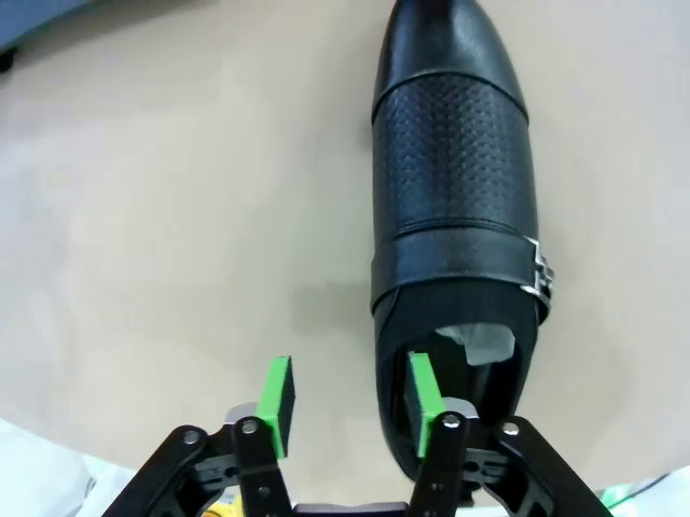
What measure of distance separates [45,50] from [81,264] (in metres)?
0.188

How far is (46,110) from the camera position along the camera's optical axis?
232 mm

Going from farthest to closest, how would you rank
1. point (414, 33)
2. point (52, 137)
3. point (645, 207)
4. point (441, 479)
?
point (52, 137) > point (645, 207) > point (414, 33) > point (441, 479)

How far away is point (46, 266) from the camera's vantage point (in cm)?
26.8

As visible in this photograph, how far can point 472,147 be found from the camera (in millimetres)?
156

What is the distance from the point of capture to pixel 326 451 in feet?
0.913

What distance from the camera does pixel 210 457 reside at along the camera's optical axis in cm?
9.0

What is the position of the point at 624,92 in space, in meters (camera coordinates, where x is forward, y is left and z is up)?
(0.186, -0.179, 0.112)

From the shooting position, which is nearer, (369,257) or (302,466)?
(369,257)

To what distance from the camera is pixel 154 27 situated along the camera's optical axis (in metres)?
0.208

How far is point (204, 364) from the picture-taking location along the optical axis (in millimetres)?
270

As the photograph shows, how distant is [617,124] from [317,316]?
0.232m

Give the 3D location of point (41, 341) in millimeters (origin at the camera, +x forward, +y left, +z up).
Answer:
(293, 294, -73)

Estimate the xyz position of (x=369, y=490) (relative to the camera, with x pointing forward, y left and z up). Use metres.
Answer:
(0.285, -0.020, -0.184)

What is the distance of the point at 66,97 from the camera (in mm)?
227

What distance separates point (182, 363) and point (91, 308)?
94 millimetres

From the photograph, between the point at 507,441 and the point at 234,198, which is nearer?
the point at 507,441

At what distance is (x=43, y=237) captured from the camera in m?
0.261

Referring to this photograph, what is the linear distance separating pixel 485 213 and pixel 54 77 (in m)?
0.327

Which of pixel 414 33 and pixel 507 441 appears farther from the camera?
pixel 414 33

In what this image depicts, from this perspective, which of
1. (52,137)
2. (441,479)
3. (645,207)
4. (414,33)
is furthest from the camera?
(52,137)

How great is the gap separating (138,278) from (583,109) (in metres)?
0.321

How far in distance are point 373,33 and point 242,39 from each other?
0.081 m
